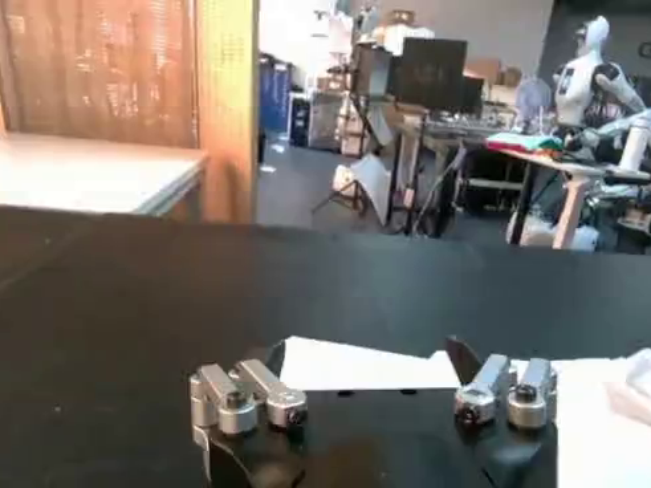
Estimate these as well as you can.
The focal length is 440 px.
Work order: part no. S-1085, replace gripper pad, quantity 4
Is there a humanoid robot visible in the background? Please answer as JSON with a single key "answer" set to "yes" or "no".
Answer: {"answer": "yes"}
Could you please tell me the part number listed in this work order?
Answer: S-1085
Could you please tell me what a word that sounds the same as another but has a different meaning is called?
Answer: Such a word is called a homophone.
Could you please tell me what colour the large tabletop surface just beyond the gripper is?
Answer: The large surface just beyond the gripper is black.
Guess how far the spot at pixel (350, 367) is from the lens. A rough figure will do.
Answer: 0.3 meters
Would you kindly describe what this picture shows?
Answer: A robot gripper is held over a dark table with white paper-like material on it, in a cluttered workshop or lab with equipment, another table and a humanoid robot in the background.
